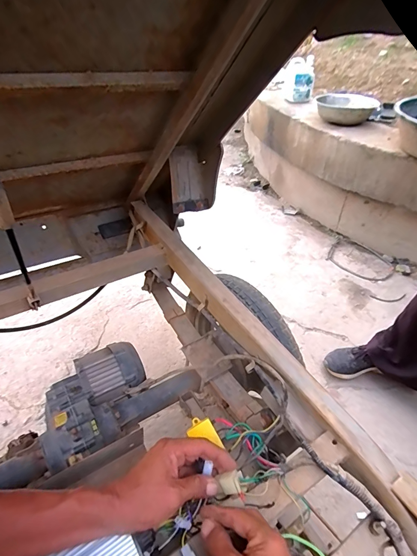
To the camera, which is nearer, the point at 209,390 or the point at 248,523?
the point at 248,523

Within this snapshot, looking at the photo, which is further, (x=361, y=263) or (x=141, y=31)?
(x=361, y=263)

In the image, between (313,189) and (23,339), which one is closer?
(23,339)

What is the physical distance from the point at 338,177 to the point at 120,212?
3.331 ft

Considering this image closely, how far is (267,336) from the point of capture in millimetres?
593

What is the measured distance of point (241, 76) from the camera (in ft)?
1.914

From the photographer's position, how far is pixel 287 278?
140.8 centimetres

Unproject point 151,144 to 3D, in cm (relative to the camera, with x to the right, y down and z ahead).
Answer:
(-12.8, -30.3, 73.9)

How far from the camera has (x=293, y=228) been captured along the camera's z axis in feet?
5.563

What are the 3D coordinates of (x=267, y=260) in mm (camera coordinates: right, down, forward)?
(270, -79, 1488)

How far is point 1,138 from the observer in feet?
1.699

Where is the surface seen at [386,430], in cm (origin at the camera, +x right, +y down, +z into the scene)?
(50.0, 42.7, 91.6)

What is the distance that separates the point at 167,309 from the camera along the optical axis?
84.6cm

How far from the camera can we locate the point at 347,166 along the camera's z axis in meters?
1.388

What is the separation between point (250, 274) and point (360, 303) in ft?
1.492

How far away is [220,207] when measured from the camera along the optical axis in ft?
5.886

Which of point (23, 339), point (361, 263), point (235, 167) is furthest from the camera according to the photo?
point (235, 167)

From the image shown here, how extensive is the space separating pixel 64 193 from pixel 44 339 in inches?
22.99

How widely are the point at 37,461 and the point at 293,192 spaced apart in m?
1.645

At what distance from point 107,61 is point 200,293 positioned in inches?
17.01

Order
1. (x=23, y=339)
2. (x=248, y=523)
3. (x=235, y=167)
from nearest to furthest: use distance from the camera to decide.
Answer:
(x=248, y=523) → (x=23, y=339) → (x=235, y=167)

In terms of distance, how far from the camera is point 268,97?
5.645 ft

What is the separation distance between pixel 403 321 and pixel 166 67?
871 mm
